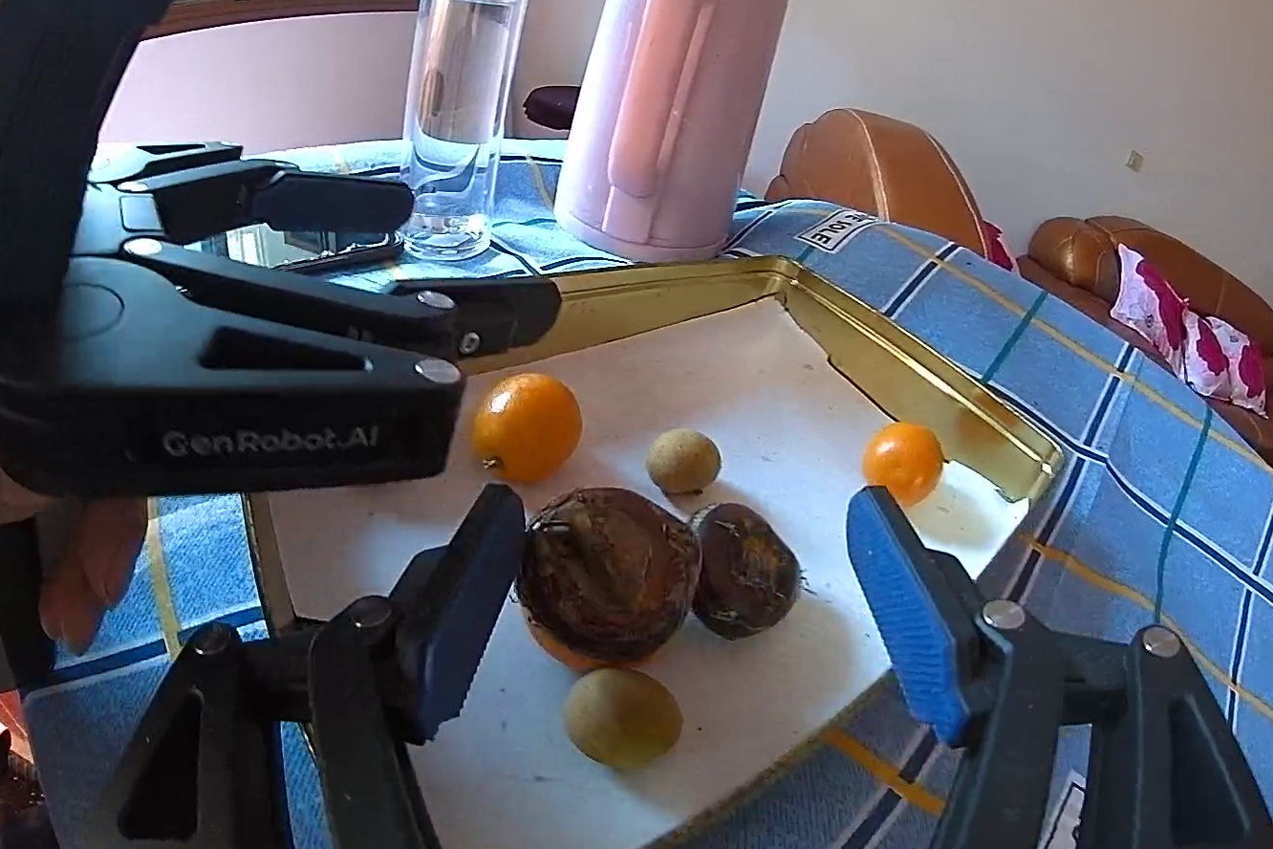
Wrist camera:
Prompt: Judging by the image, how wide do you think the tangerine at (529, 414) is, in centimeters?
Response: 3 cm

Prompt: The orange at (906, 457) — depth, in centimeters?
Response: 22 cm

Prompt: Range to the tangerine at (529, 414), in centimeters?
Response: 19 cm

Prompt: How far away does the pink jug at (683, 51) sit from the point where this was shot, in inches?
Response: 11 in

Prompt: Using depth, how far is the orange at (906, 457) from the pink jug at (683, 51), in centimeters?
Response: 23 cm

